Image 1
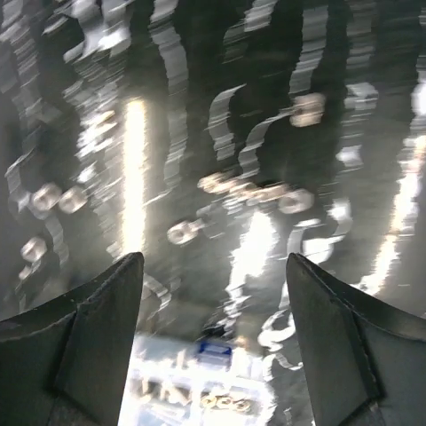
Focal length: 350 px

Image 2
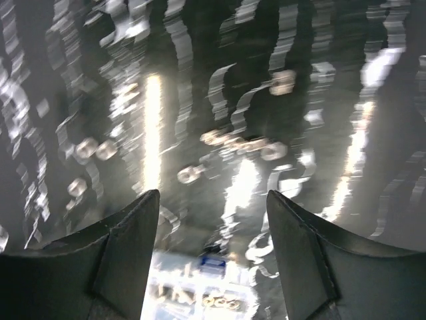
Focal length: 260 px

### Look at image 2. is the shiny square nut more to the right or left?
Left.

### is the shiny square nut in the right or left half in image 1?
Left.

